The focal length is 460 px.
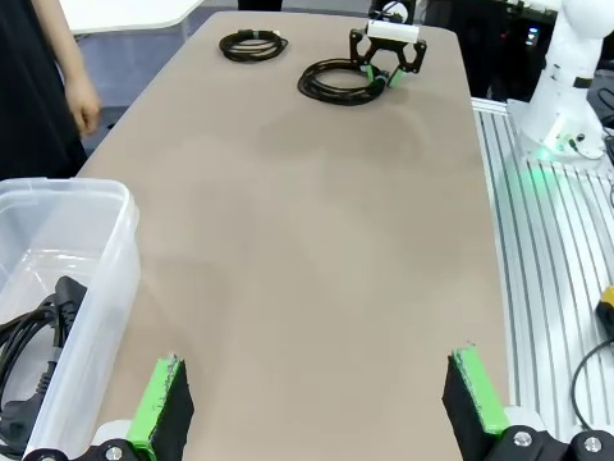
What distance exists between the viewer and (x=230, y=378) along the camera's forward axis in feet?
1.41

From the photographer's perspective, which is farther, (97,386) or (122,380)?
(122,380)

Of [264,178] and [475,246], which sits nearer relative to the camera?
[475,246]

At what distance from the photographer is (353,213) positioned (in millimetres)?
584

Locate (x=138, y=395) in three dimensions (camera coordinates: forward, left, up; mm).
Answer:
(410, 164, -158)

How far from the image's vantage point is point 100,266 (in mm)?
375

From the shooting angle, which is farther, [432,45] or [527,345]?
[432,45]

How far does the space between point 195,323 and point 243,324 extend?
2.04 inches

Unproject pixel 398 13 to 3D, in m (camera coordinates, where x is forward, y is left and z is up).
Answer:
(0.663, -0.141, 0.340)

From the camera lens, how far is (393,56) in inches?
35.32

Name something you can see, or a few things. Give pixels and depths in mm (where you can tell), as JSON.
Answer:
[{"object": "clear plastic bin", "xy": [110, 293]}, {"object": "loose coil", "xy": [252, 48], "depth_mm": 912}, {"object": "worktop", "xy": [333, 228], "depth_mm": 565}]

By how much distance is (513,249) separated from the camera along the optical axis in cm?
74.3

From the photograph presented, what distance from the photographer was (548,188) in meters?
0.85

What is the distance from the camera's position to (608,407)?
0.54 m

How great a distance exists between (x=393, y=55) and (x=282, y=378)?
719mm

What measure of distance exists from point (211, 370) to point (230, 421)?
0.06m

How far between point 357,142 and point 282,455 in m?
0.46

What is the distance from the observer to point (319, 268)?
0.52 meters
